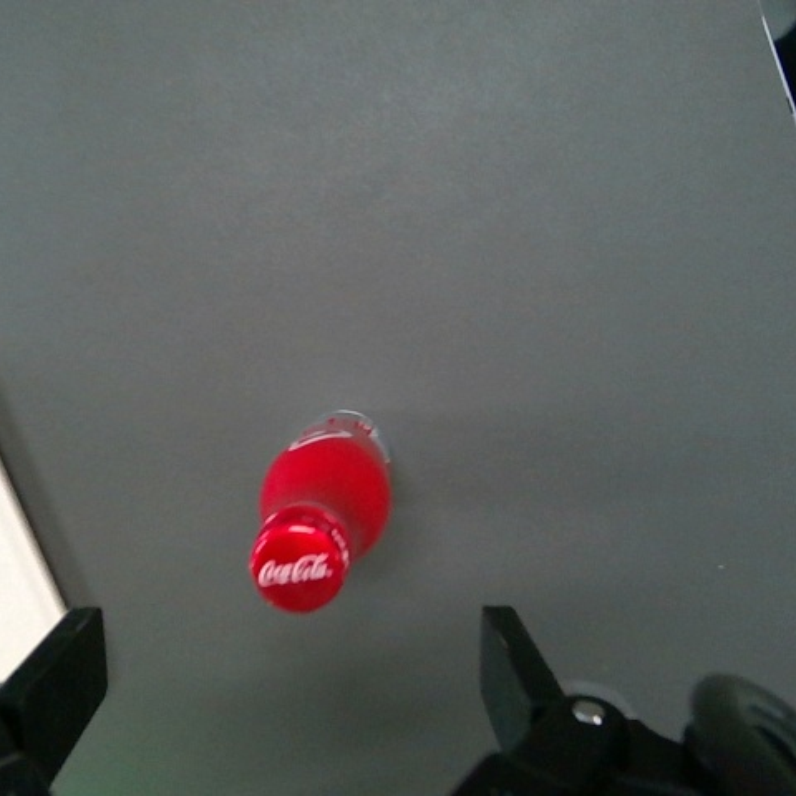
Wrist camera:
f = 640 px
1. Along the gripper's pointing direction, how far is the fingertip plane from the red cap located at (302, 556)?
0.9 in
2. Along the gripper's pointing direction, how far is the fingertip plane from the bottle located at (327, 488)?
2.8 in
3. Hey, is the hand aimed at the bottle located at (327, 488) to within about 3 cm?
yep
